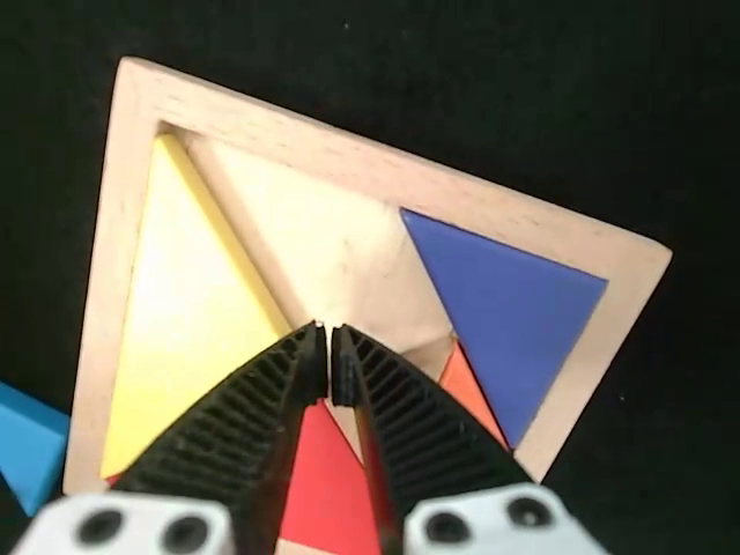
the red triangle at [317, 473] depth (from camera): 139 mm
sensor-to-point at [730, 268] distance: 118 mm
viewer distance to the dark blue triangle at [502, 308]: 120 mm
lens-to-large yellow triangle at [186, 312] distance: 127 mm
the square wooden tray at [380, 176] camera range: 115 mm
depth of the small orange triangle at [468, 387]: 126 mm
